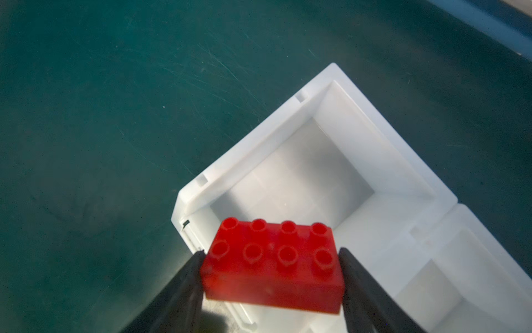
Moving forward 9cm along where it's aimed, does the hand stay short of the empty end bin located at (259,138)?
No
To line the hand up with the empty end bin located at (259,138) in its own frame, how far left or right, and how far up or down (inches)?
The alignment correction needed for the empty end bin located at (259,138) in the tool frame is 0.2in to the left and 1.6in up.
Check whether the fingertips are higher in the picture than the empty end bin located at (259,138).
No.
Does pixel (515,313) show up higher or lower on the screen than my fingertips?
Pixel (515,313) is lower in the picture.
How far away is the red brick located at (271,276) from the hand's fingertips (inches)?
The separation between the fingertips and the red brick located at (271,276) measures 0.7in.
